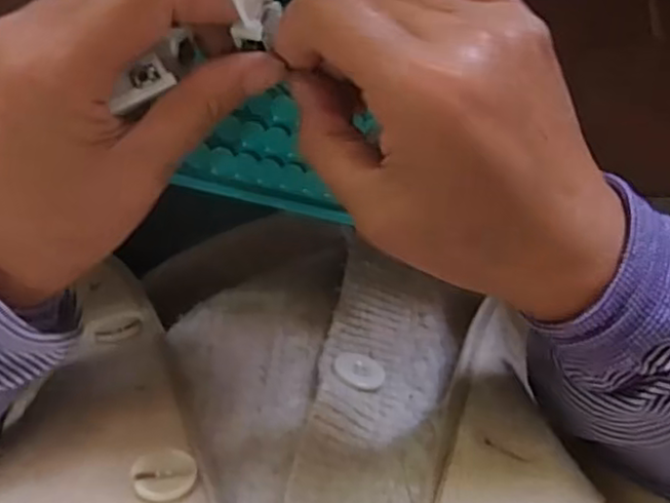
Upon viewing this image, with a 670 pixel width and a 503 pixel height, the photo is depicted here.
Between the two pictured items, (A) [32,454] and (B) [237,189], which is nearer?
(A) [32,454]

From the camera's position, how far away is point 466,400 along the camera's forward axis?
0.283m

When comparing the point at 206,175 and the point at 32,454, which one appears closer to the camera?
the point at 32,454

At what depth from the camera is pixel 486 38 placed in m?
0.198

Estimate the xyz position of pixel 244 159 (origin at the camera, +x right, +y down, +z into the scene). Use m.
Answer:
(-0.044, -0.046, 0.329)

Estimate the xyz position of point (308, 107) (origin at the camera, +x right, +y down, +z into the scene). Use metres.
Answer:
(-0.009, -0.051, 0.231)

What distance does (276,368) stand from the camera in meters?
0.334

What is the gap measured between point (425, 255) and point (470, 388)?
3.67 inches

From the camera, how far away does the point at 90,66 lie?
19.6 cm

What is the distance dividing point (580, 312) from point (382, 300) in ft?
0.488

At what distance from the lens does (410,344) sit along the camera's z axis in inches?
13.78

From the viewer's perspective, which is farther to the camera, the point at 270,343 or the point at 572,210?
the point at 270,343

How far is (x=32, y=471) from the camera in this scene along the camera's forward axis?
0.852ft

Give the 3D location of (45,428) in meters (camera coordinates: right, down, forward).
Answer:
(-0.113, 0.068, 0.279)

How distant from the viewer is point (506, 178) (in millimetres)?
198

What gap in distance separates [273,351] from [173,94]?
0.155 metres

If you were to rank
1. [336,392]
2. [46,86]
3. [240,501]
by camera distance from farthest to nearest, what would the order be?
1. [336,392]
2. [240,501]
3. [46,86]

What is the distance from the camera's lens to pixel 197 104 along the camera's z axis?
0.224 metres

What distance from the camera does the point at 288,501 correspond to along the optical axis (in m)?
0.259

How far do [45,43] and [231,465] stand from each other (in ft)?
0.557

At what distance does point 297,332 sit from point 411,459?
0.333 ft

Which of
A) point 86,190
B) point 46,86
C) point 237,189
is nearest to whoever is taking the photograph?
point 46,86
